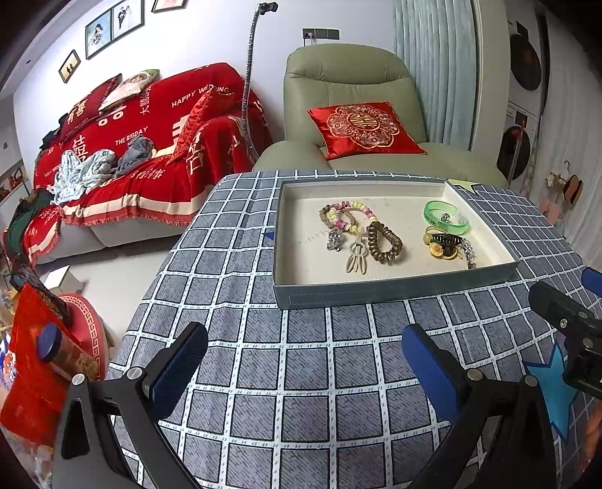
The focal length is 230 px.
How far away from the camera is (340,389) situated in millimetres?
156

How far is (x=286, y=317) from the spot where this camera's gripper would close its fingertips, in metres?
0.084

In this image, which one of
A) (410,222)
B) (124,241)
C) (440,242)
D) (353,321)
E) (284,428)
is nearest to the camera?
(284,428)

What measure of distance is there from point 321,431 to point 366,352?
2.99 inches

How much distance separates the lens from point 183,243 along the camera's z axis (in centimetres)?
29.4

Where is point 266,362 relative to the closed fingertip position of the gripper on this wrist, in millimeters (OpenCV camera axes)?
(-30, 53, 47)

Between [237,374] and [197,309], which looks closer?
[237,374]

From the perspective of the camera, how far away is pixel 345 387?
0.517 feet

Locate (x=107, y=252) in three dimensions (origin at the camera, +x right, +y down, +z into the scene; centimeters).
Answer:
(-139.0, -3.3, 120.6)

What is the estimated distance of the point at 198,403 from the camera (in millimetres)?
149

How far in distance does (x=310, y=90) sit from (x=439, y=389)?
128.9 centimetres

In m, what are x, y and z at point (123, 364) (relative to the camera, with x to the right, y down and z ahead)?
(-0.182, 0.108, 0.164)

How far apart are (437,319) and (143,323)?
30.4 centimetres

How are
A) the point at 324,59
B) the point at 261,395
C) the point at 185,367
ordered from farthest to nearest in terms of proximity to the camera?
1. the point at 324,59
2. the point at 261,395
3. the point at 185,367

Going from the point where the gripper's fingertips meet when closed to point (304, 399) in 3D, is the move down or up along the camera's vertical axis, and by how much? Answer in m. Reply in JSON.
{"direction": "down", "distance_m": 0.073}

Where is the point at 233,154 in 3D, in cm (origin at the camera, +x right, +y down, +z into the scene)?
(-26.4, -38.4, 78.2)

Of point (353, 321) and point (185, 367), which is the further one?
point (353, 321)

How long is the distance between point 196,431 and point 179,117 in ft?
5.225

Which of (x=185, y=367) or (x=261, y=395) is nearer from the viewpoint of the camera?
(x=185, y=367)

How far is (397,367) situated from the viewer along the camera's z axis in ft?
0.540

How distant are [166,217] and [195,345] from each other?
101.2cm

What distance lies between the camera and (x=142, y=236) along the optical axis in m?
0.986

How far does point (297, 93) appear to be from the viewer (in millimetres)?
990

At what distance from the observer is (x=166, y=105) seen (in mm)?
1069

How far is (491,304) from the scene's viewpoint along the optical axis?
194 millimetres

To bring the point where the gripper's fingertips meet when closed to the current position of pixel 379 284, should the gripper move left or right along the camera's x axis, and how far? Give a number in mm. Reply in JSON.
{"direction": "right", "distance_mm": 66}

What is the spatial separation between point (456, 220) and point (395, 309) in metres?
0.215
